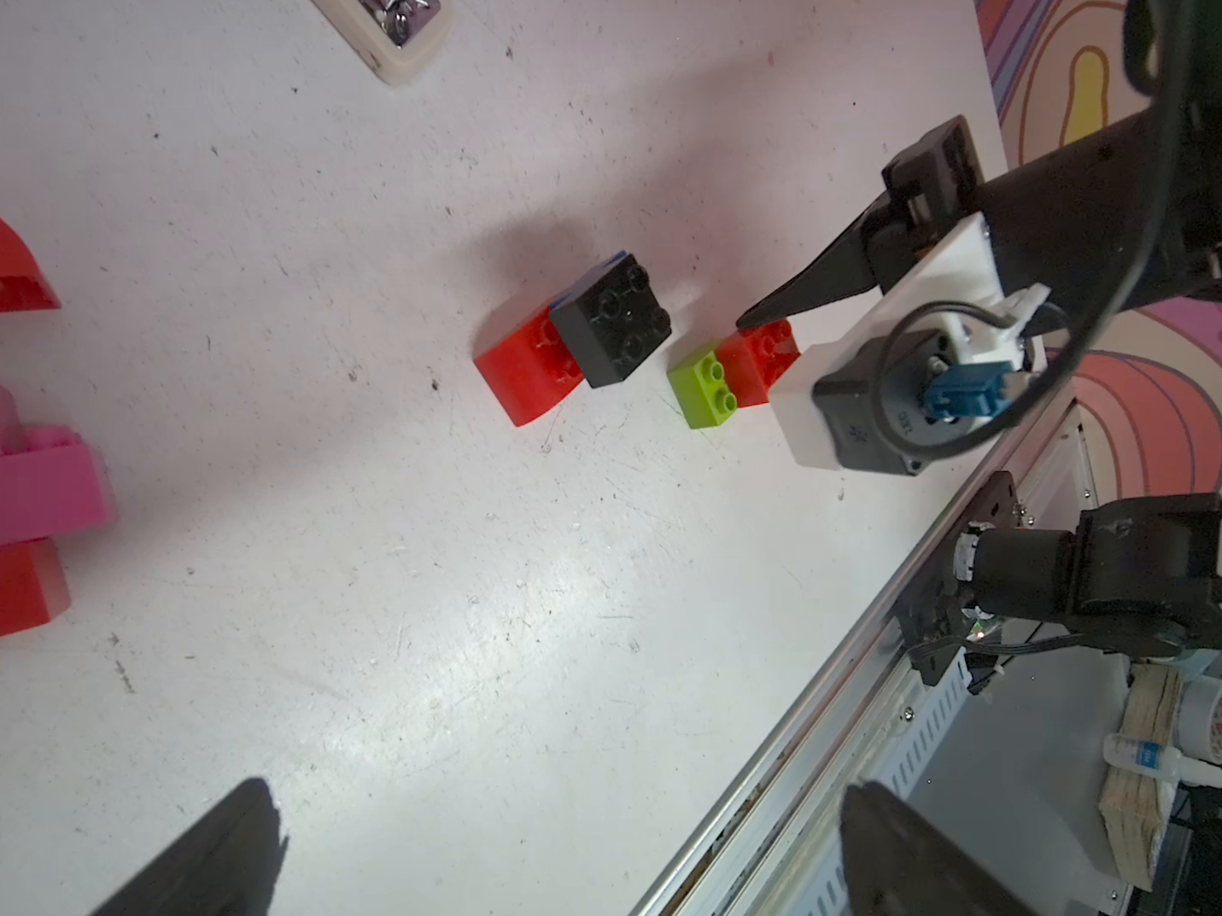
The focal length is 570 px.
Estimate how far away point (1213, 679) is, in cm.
66.1
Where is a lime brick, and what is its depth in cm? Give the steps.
Pixel: (706, 399)
Opposite edges: (690, 360), (717, 425)
Apparent size = √((717 − 690)² + (425 − 360)²) = 70 px
Real size ≈ 3.3 cm
Depth = focal length × real size ÷ apparent size = 570 × 3.3 ÷ 70 = 26.9 cm
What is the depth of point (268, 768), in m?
0.19
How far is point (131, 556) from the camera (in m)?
0.17
